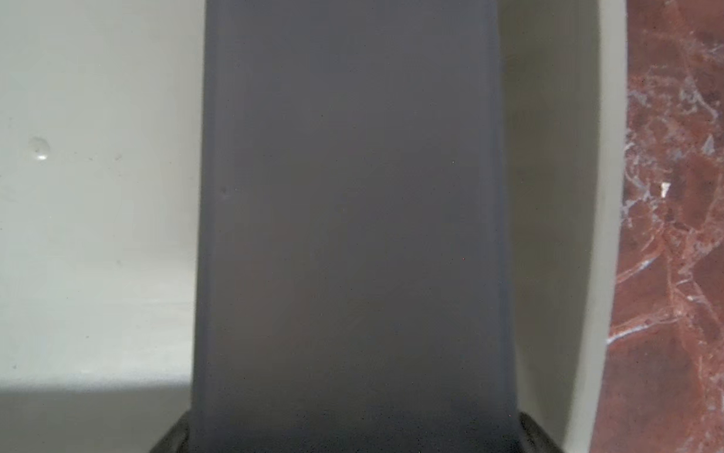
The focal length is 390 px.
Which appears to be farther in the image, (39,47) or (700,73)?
(700,73)

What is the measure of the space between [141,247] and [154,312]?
0.076 feet

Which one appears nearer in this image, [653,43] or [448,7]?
[448,7]

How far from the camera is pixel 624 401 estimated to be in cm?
18.8

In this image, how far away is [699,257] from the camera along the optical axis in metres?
0.19

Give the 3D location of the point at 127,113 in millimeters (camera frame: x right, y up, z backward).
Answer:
(-86, 39, -141)

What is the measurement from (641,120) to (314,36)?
165 mm

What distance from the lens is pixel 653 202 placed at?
182mm

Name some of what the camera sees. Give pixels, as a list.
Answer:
- dark grey pencil case (352,122)

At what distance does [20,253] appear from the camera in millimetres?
140

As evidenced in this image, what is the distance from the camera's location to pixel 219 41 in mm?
85

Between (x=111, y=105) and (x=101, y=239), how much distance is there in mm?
46

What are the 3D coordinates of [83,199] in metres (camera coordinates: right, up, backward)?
(-0.102, 0.009, -0.142)

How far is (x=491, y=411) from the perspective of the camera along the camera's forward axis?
0.08 meters

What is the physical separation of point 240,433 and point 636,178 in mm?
189

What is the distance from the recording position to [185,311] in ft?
0.50

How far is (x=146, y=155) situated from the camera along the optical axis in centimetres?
14.3
